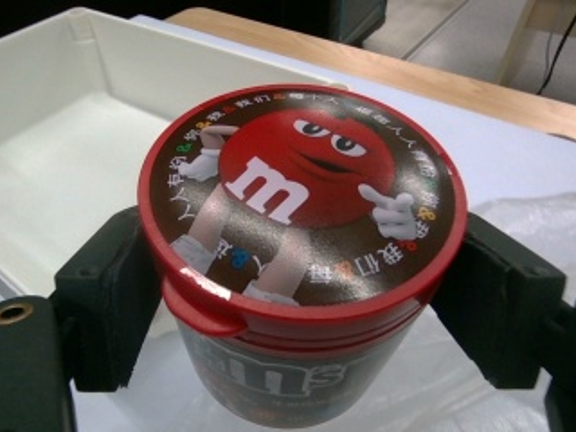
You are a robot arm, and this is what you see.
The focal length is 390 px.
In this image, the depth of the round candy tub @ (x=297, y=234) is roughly 0.074 m.
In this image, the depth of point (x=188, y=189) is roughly 0.079 m.
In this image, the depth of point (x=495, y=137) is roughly 0.343 m.
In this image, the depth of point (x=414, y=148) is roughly 0.090 m.
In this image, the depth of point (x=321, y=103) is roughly 0.098 m.
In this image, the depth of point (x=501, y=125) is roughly 0.356 m.
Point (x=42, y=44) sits 0.341 m from the camera.
